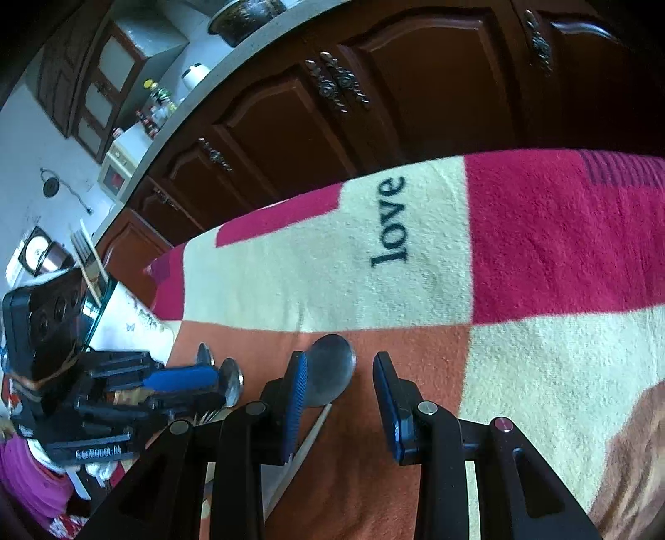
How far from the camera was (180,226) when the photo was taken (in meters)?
0.998

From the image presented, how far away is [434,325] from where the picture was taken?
132 mm

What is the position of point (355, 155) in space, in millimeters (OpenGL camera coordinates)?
(50, 330, -539)

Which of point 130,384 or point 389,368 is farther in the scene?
point 130,384

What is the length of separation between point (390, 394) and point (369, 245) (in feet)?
0.318

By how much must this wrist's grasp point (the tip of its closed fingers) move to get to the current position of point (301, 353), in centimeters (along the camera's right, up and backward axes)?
(-1.7, 0.9, 1.1)

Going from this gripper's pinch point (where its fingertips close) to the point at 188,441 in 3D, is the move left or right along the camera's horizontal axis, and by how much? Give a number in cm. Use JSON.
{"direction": "left", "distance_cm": 4.7}

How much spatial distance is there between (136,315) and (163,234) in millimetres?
1124

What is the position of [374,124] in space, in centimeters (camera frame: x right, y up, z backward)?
(8.5, 36.3, -45.4)

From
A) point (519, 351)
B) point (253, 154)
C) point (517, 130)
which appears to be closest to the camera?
point (519, 351)

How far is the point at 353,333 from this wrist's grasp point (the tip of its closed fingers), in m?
0.037

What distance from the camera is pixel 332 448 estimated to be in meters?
0.130

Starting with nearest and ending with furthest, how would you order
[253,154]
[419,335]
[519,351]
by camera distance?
[519,351], [419,335], [253,154]

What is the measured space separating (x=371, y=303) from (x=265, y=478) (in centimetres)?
13.3

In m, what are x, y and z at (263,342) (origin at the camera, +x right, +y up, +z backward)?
(-0.059, -0.039, -0.205)

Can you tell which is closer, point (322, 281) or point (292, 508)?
point (292, 508)

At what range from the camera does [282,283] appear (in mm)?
205

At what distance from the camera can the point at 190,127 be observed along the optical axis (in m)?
0.527

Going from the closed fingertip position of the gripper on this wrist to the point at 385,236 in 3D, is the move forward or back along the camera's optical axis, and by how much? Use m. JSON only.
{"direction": "forward", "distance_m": 0.022}

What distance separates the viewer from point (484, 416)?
0.098 meters

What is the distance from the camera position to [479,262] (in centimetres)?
11.9

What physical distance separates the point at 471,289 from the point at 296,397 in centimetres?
10.1

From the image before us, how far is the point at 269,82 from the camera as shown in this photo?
0.401m

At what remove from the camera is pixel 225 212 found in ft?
2.788

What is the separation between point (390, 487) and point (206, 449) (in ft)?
0.307

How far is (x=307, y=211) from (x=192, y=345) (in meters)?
0.208

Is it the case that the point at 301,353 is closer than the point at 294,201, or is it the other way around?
the point at 301,353
